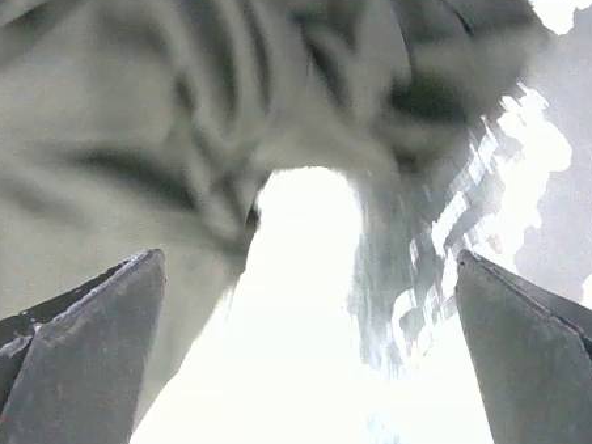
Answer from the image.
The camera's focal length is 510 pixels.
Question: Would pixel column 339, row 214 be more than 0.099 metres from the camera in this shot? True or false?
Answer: true

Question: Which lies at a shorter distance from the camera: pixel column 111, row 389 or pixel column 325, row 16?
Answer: pixel column 111, row 389

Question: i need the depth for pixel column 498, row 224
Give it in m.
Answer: about 0.240 metres

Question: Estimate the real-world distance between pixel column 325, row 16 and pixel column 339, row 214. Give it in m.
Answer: about 0.089 metres

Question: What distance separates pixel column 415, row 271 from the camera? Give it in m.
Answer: about 0.255 metres

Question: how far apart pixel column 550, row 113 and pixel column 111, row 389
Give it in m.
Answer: about 0.197 metres

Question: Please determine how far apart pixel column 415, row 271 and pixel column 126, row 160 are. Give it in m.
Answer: about 0.148 metres

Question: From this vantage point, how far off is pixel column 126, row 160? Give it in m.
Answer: about 0.232 metres

